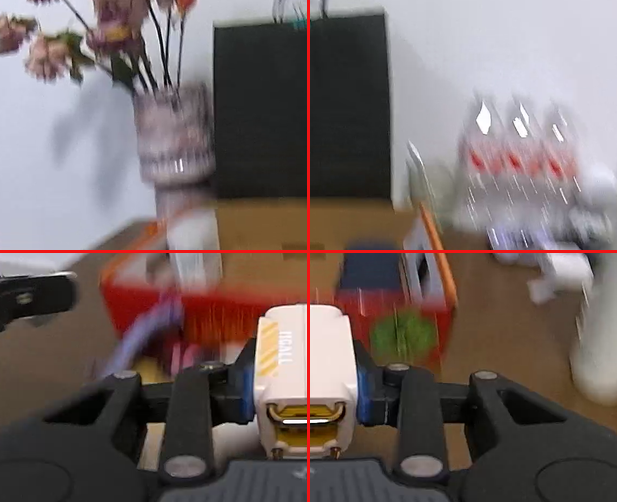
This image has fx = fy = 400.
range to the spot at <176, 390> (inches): 3.2
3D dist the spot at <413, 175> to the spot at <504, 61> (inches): 9.2
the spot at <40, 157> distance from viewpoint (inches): 30.5
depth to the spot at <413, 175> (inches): 22.7
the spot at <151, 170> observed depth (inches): 22.7
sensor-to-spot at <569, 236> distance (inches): 21.6
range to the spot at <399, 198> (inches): 25.2
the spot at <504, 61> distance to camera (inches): 20.0
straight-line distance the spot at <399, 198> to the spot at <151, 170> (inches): 15.6
